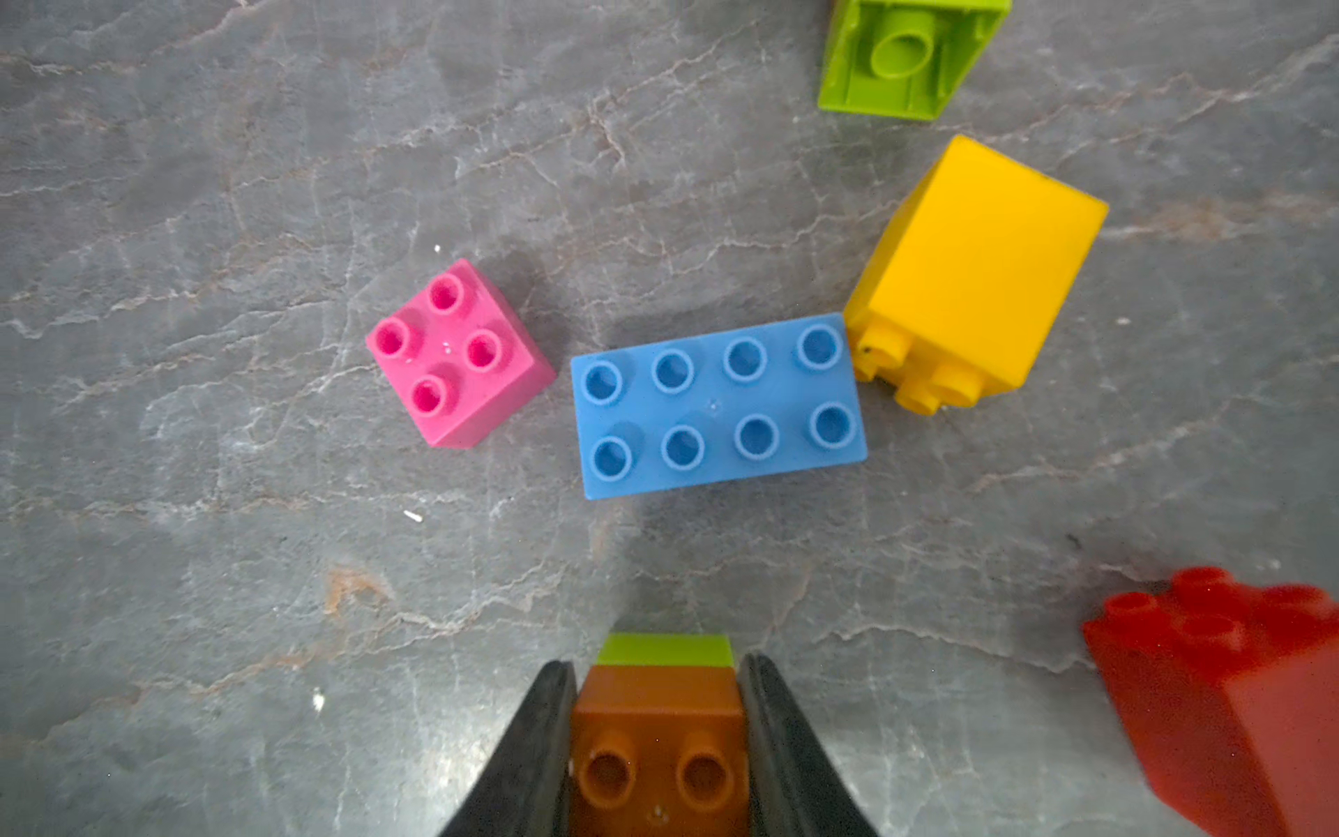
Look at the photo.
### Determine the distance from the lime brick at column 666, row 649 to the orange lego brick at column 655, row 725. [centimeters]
2.9 cm

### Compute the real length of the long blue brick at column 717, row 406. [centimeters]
6.4 cm

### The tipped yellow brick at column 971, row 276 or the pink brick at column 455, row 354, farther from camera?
the pink brick

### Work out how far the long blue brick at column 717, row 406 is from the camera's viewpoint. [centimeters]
10.8 cm

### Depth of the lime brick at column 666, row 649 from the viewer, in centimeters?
11.0 cm

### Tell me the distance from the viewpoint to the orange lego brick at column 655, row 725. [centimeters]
8.1 cm

